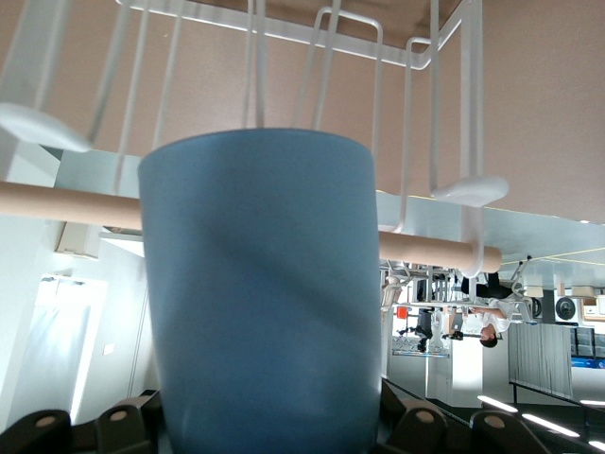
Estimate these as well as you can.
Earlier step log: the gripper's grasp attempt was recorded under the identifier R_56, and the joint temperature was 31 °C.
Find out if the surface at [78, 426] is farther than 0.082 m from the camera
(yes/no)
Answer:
Yes.
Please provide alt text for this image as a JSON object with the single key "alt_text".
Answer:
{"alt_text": "An upside-down wrist-camera view of a blue cup in front of a white wire rack, with a person and lit ceiling lights in the background."}
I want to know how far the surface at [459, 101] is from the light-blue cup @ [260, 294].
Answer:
0.321 m.
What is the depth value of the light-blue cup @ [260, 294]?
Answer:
0.089 m.
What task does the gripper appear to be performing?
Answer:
The gripper appears to be placing a cup on a white wire rack or removing it from the rack.
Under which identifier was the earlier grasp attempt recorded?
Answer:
The earlier grasp attempt was recorded under the identifier R_56.
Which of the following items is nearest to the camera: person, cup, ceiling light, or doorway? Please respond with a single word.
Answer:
Cup
